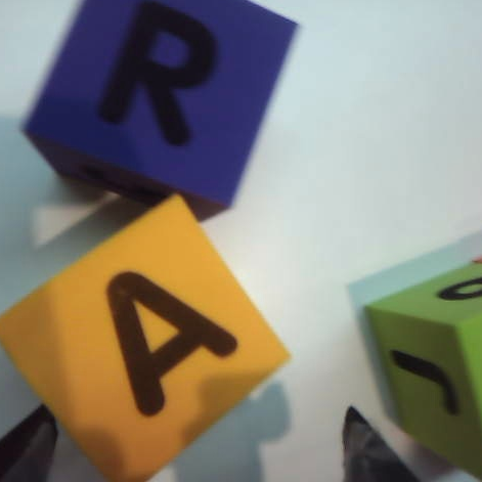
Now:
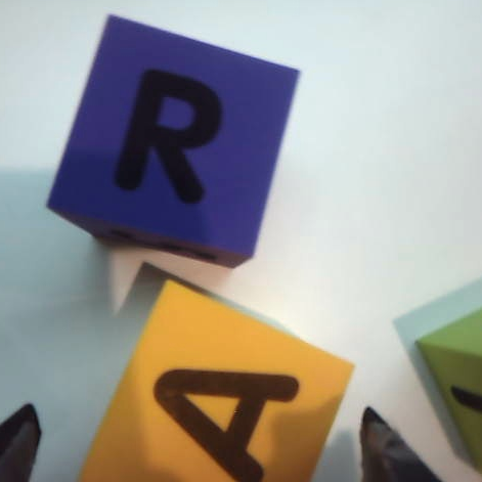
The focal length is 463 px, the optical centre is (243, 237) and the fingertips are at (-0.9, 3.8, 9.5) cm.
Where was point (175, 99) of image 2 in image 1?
[170, 36]
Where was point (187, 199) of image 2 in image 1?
[172, 140]
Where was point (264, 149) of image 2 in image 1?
[255, 99]
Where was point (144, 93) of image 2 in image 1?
[139, 24]
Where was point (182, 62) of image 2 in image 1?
out of view
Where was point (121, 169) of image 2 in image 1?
[106, 101]
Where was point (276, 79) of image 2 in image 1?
[275, 29]
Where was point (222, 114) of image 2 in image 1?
[217, 57]
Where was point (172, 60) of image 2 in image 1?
out of view
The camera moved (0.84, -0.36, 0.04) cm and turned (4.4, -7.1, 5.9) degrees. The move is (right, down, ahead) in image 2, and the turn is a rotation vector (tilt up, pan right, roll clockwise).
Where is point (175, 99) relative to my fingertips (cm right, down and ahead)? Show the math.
In image 1: (170, 36)
Lens distortion: small
Corrected for the turn = (170, 36) rotated by (-4.4, 7.1, -5.9) degrees = (212, 85)
Parallax in x = 212 - 175 = 37 px
Pixels from centre = 212 - 243 = -31 px
Depth = (focal length × move right - pixels from centre × move ahead) / parallax = (463 × 0.84 - (-31) × 0.04) / 37 = (388.92 - (-1.24)) / 37 = 390.16 / 37 = 10.5 cm
Right of the camera = (x - centre x) × depth / focal length = (175 - 243) × 10.5 / 463 = -1.5 cm
Down from the camera = (y - centre y) × depth / focal length = (99 - 237) × 10.5 / 463 = -3.1 cm
Offset = (right, down, depth) - fingertips = (-1.5, -3.1, 10.5) - (-0.9, 3.8, 9.5) = (-0.6, -6.9, 1.0) cm
Between the fingers? no
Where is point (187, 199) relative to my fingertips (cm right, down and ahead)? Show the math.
In image 1: (172, 140)
Lens distortion: small
Corrected for the turn = (172, 140) rotated by (-4.4, 7.1, -5.9) degrees = (223, 182)
Parallax in x = 223 - 187 = 36 px
Pixels from centre = 223 - 243 = -20 px
Depth = (focal length × move right - pixels from centre × move ahead) / parallax = (463 × 0.84 - (-20) × 0.04) / 36 = (388.92 - (-0.8)) / 36 = 389.72 / 36 = 10.8 cm
Right of the camera = (x - centre x) × depth / focal length = (187 - 243) × 10.8 / 463 = -1.3 cm
Down from the camera = (y - centre y) × depth / focal length = (199 - 237) × 10.8 / 463 = -0.9 cm
Offset = (right, down, depth) - fingertips = (-1.3, -0.9, 10.8) - (-0.9, 3.8, 9.5) = (-0.4, -4.7, 1.3) cm
Between the fingers? no
